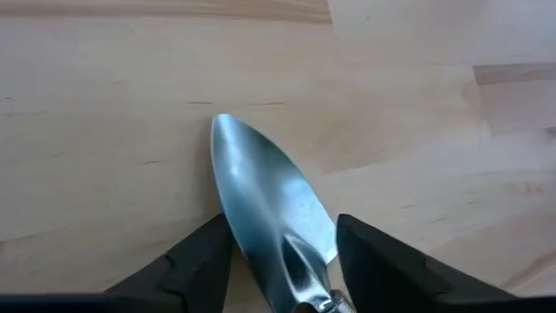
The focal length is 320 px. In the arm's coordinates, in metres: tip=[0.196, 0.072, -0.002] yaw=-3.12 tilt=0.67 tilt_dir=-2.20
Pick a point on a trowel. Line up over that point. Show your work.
Trowel: pixel (268, 218)
Spot straight below the gripper: (285, 227)
Offset right in the image ≈ -0.012 m
Offset up in the image ≈ 0.002 m
Image right, in the arm's axes = (cos(yaw), sin(yaw)) = (cos(-3.12), sin(-3.12)) = (-1.000, -0.022)
Image up, in the arm's axes = (-sin(yaw), cos(yaw)) = (0.022, -1.000)
Move = offset right × image right + offset up × image up = -0.012 × (-1.000, -0.022) + 0.002 × (0.022, -1.000) = (0.012, -0.002) m
Target = tip + move = (0.196, 0.072) + (0.012, -0.002) = (0.208, 0.070) m
Length of the move = √(0.012² + (-0.002)²) = 0.012 m
Lined up to begin with (within 0.02 m)? 0.012 < 0.02, so yes
